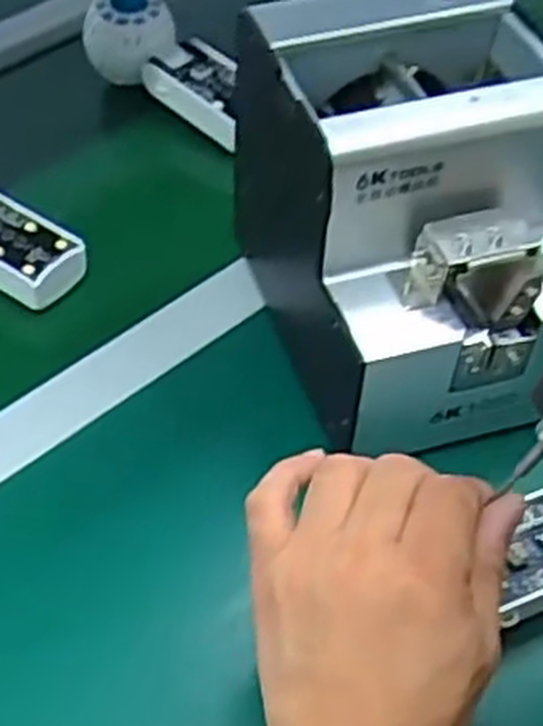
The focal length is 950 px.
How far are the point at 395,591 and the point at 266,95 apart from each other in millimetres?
269

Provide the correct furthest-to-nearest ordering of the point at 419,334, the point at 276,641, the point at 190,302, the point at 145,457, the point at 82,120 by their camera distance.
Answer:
1. the point at 82,120
2. the point at 190,302
3. the point at 145,457
4. the point at 419,334
5. the point at 276,641

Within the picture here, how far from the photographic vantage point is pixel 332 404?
0.464 metres

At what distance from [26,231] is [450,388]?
0.272 meters

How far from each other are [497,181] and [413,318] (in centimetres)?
7.3

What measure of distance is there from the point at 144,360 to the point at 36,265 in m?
0.090

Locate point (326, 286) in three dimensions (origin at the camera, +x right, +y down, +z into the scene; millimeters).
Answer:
(24, -34, 446)

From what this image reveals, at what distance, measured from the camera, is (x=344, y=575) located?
31.2 cm

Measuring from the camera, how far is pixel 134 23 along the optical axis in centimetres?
69.2

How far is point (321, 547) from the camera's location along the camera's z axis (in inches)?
12.80

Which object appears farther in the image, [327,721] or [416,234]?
[416,234]

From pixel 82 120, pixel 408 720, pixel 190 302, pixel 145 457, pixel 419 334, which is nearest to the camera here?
pixel 408 720

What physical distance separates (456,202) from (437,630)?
0.220 meters

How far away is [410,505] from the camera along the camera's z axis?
32.7 cm

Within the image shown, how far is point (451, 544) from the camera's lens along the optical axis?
12.16 inches

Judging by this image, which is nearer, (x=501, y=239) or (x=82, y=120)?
(x=501, y=239)

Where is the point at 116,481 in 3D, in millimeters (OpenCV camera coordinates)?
(-76, 58, 463)

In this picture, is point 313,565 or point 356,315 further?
point 356,315

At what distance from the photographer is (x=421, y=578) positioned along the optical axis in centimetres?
30.1

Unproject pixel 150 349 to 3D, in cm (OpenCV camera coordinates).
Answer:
(-6.7, -0.7, 53.0)

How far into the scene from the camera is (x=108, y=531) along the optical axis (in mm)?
445

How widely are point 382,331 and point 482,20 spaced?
0.174 m

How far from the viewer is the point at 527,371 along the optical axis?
45.8 cm
